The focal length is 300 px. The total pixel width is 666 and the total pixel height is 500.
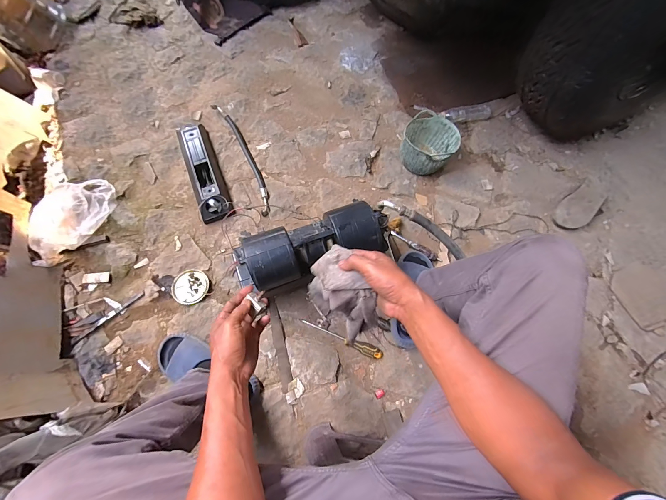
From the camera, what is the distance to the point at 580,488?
28.7 centimetres

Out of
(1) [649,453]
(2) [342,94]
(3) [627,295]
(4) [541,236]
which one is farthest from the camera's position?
(2) [342,94]

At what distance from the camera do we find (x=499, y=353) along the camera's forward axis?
42.6cm

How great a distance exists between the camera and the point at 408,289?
419 mm

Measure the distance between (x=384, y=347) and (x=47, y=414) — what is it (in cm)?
80.5

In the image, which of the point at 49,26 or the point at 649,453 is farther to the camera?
the point at 49,26

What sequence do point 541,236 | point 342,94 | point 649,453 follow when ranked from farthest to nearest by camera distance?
point 342,94
point 649,453
point 541,236

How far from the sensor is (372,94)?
1.21 metres

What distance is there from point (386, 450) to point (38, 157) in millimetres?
1465

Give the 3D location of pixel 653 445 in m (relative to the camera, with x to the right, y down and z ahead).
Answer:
(0.823, 0.501, 0.778)

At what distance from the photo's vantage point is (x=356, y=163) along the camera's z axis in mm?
1088

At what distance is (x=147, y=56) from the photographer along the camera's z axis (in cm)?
125.8

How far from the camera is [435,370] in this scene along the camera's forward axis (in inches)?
16.19

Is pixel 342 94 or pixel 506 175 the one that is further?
pixel 342 94

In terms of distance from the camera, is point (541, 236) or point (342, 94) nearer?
point (541, 236)

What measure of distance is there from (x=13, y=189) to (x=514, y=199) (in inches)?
67.94

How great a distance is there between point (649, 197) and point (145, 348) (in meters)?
1.68

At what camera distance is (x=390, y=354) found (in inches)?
33.71

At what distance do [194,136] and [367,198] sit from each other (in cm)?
63.6

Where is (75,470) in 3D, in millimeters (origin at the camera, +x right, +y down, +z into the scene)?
(-291, 249, 342)

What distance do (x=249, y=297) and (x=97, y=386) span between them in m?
0.63

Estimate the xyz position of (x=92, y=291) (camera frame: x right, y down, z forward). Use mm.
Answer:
(-726, 126, 918)

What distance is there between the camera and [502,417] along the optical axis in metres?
0.35
